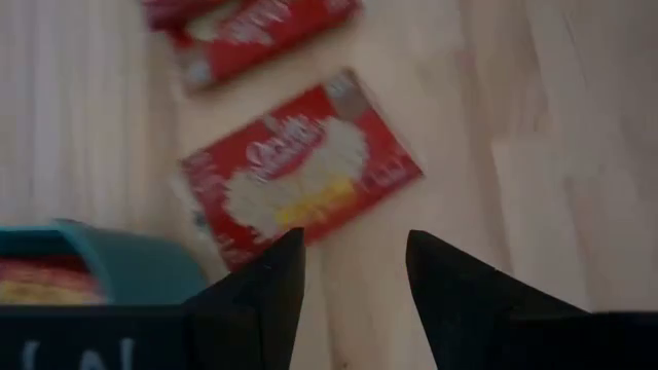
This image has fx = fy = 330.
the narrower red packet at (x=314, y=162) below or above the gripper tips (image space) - above
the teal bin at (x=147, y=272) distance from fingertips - 164 millimetres
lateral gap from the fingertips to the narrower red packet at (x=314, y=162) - left by 24 millimetres
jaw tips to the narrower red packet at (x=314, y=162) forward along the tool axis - 150 millimetres
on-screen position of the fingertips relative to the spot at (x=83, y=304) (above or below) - above
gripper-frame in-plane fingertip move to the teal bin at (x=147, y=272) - left by 127 millimetres / down by 66 millimetres
